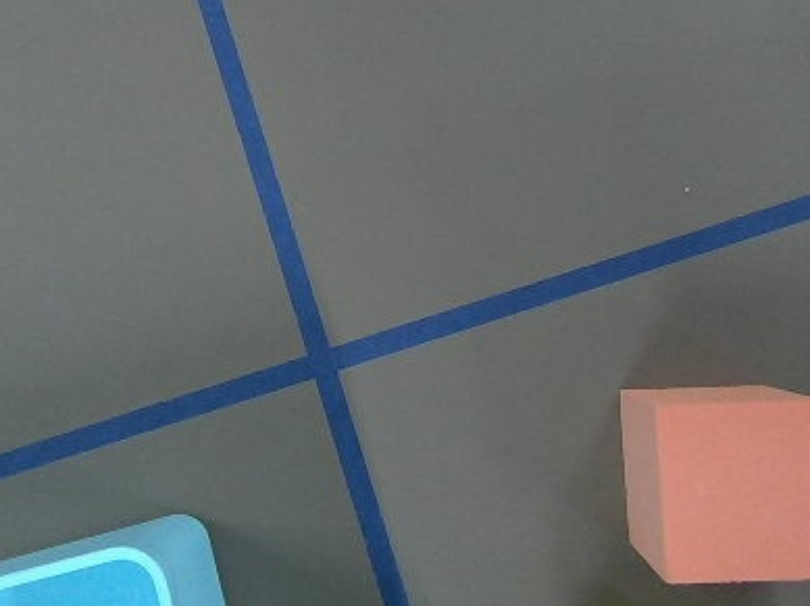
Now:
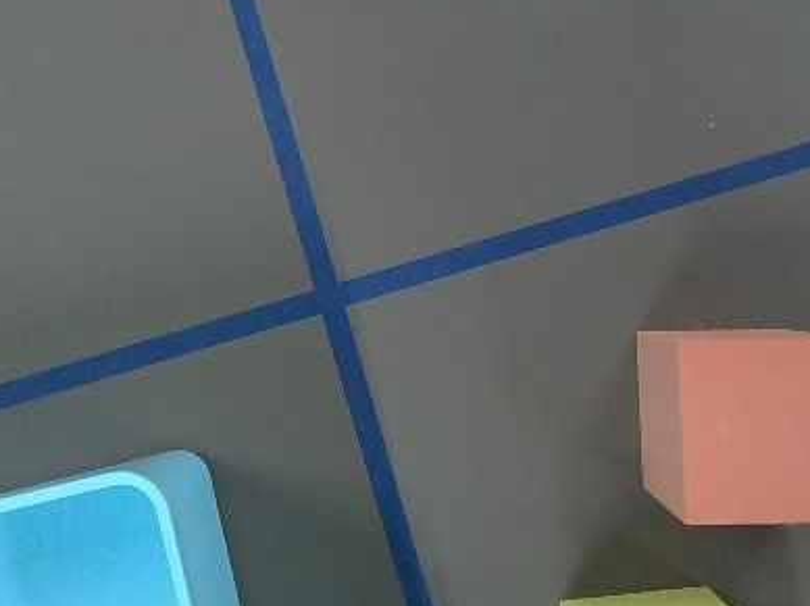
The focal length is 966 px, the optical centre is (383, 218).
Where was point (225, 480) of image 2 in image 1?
[225, 545]
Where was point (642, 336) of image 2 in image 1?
[625, 395]
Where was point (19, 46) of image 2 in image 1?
[21, 125]
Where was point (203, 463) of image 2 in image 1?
[203, 528]
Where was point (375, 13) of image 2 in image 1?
[362, 87]
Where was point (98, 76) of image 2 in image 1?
[97, 152]
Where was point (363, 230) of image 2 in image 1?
[353, 296]
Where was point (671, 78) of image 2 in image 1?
[647, 144]
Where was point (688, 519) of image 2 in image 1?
[669, 579]
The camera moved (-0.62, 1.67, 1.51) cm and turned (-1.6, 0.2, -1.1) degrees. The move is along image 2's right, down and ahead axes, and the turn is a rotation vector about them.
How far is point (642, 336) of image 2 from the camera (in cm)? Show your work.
Match in image 1: (625, 395)
Lens distortion: small
Without the rotation = (625, 395) rotated by (1.6, -0.2, 1.1) degrees = (617, 372)
Shift in y = 372 - 336 = 36 px
Pixels from centre = 372 - 218 = 154 px
Depth = (focal length × move down - pixels from centre × move ahead) / shift = (966 × 1.67 - 154 × 1.51) / 36 = (1613.22 - 232.54) / 36 = 1380.68 / 36 = 38.4 cm
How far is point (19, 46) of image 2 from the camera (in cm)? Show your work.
Match in image 1: (21, 125)
Lens distortion: small
Without the rotation = (21, 125) rotated by (1.6, -0.2, 1.1) degrees = (18, 91)
Shift in y = 91 - 46 = 45 px
Pixels from centre = 91 - 218 = -127 px
Depth = (focal length × move down - pixels from centre × move ahead) / shift = (966 × 1.67 - (-127) × 1.51) / 45 = (1613.22 - (-191.77)) / 45 = 1804.99 / 45 = 40.1 cm
